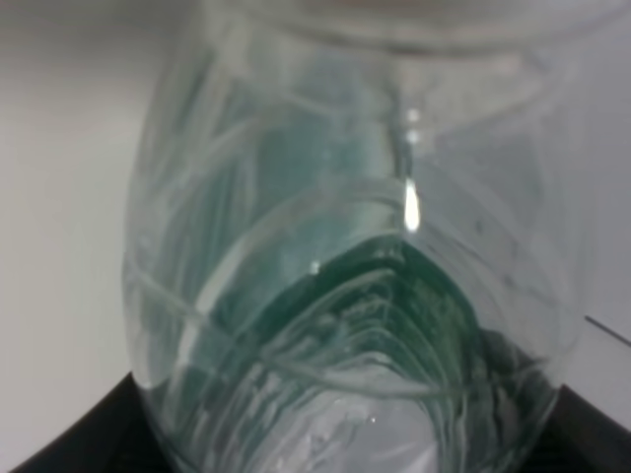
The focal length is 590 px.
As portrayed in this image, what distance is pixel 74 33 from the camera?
185 mm

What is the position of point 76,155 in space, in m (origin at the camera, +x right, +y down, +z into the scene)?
(-0.076, -0.027, 0.193)

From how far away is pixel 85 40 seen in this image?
187 mm

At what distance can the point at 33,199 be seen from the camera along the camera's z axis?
0.191 metres

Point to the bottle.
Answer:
(355,297)

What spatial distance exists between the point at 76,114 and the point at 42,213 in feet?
0.110

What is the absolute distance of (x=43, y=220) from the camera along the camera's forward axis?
19.4cm

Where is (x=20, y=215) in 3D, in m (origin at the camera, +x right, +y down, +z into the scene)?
(-0.093, -0.008, 0.191)

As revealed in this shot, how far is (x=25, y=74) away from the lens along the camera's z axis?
0.181 meters

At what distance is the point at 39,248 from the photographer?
196 millimetres

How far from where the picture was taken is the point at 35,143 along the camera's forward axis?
18.7cm

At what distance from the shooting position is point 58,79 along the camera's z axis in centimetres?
18.6
